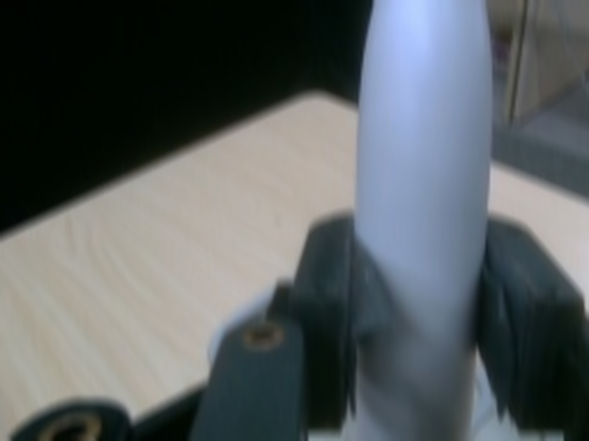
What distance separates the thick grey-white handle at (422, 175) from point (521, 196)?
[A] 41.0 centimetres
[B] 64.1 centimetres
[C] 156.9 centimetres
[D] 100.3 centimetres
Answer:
[A]
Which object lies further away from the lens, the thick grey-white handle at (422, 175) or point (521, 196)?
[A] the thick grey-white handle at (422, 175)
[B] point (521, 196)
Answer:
[B]
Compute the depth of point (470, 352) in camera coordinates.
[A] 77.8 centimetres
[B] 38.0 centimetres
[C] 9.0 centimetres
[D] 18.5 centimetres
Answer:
[C]
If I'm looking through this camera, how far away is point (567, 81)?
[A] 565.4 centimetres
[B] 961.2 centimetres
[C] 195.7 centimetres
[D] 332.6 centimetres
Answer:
[C]
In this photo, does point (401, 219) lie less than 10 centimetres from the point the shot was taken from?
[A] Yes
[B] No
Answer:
[A]
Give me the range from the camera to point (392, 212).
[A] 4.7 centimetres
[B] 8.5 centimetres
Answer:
[B]
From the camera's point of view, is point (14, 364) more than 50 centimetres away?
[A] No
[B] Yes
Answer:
[A]
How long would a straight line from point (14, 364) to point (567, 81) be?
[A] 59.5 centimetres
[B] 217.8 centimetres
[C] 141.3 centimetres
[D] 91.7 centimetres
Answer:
[B]
